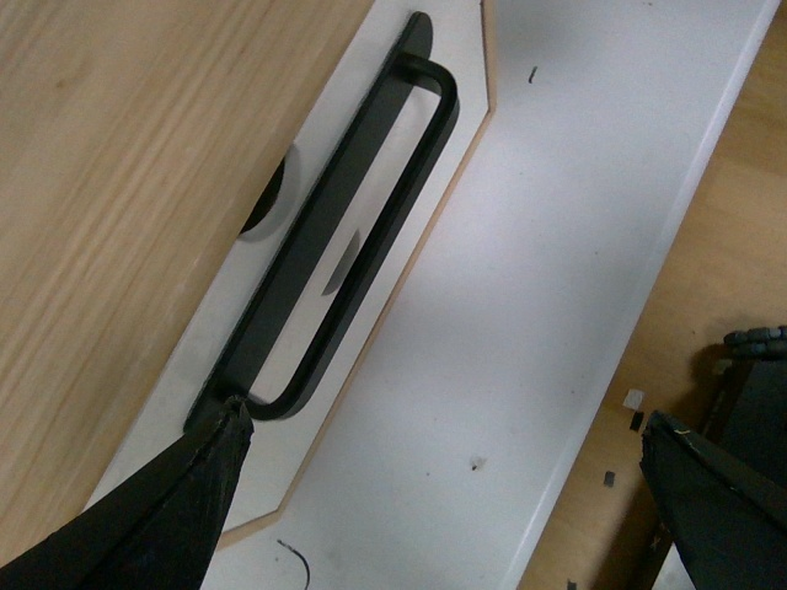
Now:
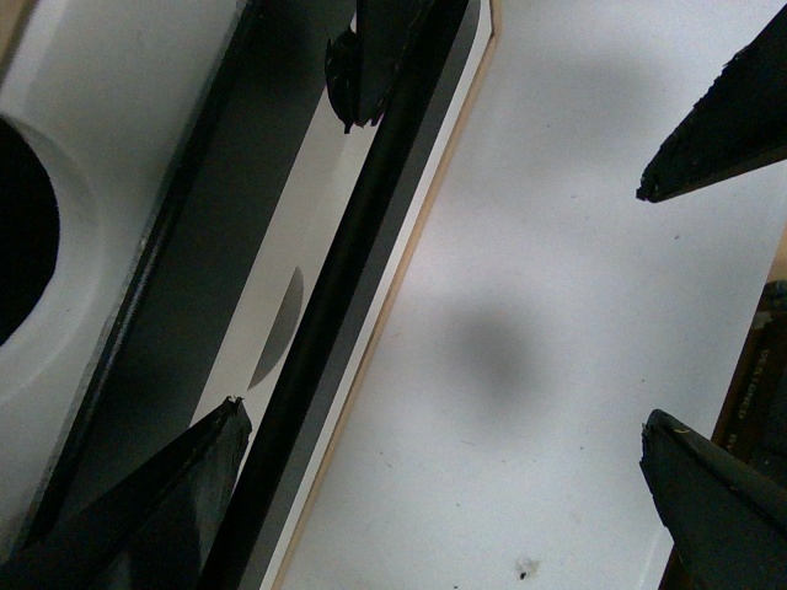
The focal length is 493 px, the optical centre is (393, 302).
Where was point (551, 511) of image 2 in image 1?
[497, 426]
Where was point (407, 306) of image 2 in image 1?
[415, 284]
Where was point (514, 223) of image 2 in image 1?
[492, 234]
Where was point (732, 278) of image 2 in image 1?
[628, 282]
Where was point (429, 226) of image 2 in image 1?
[435, 232]
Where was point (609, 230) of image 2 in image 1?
[553, 244]
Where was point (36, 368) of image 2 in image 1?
[268, 237]
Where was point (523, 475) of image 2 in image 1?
[480, 401]
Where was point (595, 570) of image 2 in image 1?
[522, 467]
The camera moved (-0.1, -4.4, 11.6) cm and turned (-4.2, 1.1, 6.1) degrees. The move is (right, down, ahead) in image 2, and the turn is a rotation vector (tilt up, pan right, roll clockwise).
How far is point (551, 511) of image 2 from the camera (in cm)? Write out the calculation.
Same point in image 1: (497, 426)
Lens distortion: small
Without the rotation = (497, 426) rotated by (4.2, -1.1, -6.1) degrees = (496, 377)
Shift in y = 377 - 511 = -134 px
Pixels from centre = 377 - 302 = 75 px
Depth = (focal length · move down - pixels from centre · move ahead) / shift = (493 · (-4.4) - 75 · 11.6) / (-134) = (-2169.2 - 870) / (-134) = -3039.2 / (-134) = 22.7 cm
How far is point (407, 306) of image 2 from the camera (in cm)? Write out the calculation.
Same point in image 1: (415, 284)
Lens distortion: small
Without the rotation = (415, 284) rotated by (4.2, -1.1, -6.1) degrees = (402, 246)
Shift in y = 246 - 306 = -60 px
Pixels from centre = 246 - 302 = -56 px
Depth = (focal length · move down - pixels from centre · move ahead) / shift = (493 · (-4.4) - (-56) · 11.6) / (-60) = (-2169.2 - (-649.6)) / (-60) = -1519.6 / (-60) = 25.3 cm
